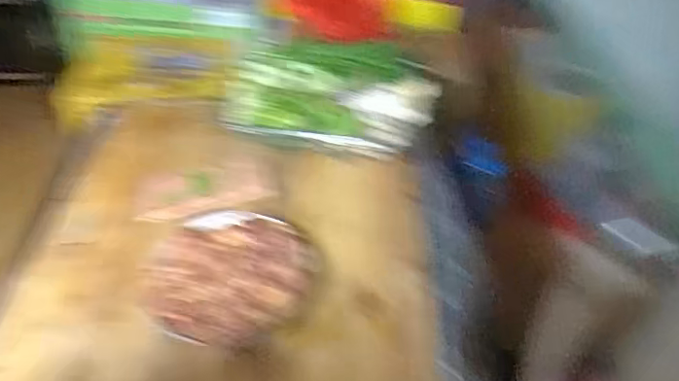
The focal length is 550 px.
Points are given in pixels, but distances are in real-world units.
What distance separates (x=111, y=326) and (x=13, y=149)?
173.6cm

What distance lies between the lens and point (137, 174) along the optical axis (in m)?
0.768

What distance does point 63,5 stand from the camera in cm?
104.5

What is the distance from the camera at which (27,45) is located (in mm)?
2015

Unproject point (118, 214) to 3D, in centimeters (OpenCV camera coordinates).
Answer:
(-28.6, 3.1, 70.9)

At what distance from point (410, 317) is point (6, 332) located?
0.437m

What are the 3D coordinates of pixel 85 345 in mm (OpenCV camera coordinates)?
(-268, 164, 578)

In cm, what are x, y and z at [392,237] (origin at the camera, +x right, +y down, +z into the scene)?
(6.4, 5.7, 66.5)

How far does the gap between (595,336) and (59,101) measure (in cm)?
86.8

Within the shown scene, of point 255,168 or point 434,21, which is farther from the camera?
point 434,21

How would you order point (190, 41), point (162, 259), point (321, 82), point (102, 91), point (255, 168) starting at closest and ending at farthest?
point (162, 259) → point (255, 168) → point (321, 82) → point (102, 91) → point (190, 41)

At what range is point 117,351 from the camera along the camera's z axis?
565mm

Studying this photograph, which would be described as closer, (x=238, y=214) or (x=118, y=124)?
(x=238, y=214)

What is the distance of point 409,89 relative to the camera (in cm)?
81.2

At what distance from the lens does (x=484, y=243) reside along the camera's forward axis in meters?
0.698

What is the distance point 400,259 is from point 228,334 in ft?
0.716

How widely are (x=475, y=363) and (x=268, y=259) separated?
0.249 metres

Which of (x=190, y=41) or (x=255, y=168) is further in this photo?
(x=190, y=41)

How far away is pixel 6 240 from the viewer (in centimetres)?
198.9

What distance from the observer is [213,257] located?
0.592 m

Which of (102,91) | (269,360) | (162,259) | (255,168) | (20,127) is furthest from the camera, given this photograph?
(20,127)

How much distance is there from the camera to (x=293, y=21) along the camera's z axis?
104.2 cm

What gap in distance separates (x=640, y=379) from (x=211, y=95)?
715 mm
